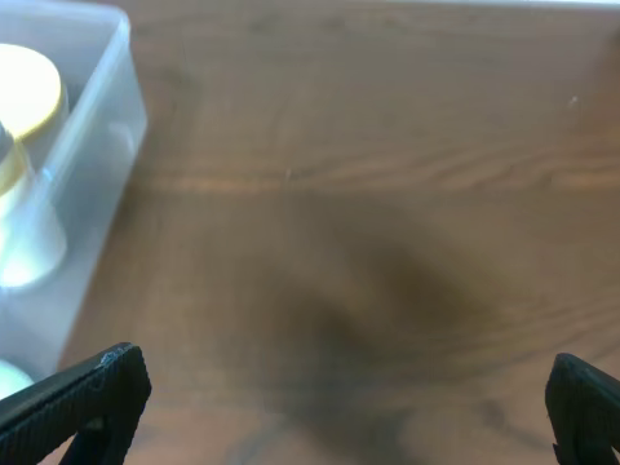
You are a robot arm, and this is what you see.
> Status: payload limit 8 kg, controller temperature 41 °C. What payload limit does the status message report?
8 kg.
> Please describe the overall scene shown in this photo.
The photo shows a slightly blurry view of a brown, wood-grained surface that is mostly empty. At the left edge is a translucent bin holding pale, rounded items, at least one of which has a yellowish top. Two black gripper fingers are visible at the lower left and lower right corners.
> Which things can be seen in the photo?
A translucent bin with pale, rounded items inside, a brown wood-grained surface, and two black gripper fingers are in view.
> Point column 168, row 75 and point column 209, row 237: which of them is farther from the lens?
point column 168, row 75
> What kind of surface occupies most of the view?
A brown, wood-grained surface.
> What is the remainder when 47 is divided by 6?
The remainder is 5.
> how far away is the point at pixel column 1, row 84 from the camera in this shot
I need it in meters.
0.320
